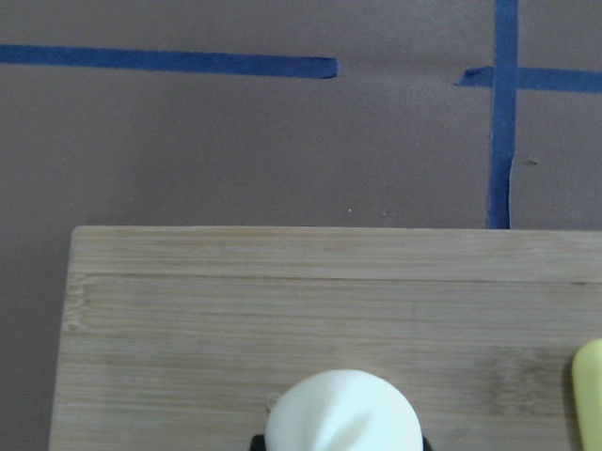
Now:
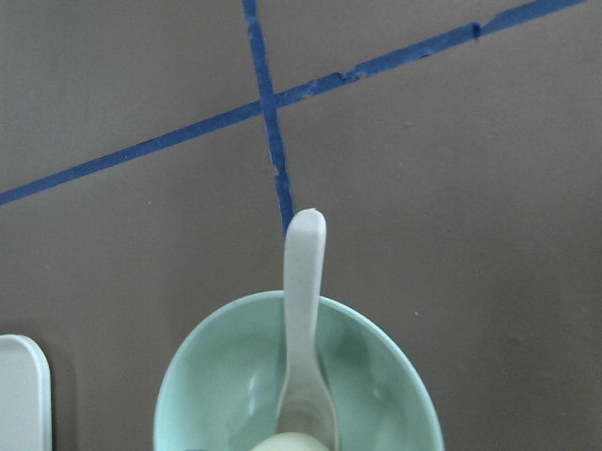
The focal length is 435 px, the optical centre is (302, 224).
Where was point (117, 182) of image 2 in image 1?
out of view
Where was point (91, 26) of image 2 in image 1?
out of view
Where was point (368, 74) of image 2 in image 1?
out of view
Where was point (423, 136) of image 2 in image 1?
out of view
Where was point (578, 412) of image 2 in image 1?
out of view
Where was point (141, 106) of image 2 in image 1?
out of view
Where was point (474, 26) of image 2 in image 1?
out of view
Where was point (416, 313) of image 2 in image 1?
out of view
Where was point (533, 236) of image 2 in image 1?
out of view
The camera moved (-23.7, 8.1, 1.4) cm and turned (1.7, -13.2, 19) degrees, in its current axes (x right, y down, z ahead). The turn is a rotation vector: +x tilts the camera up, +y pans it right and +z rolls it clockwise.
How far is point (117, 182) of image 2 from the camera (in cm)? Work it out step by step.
Same point in image 1: out of view, so can't triangulate
Estimated depth: about 31.5 cm
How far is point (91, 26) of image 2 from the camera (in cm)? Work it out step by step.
Same point in image 1: out of view, so can't triangulate
Estimated depth: about 34.3 cm
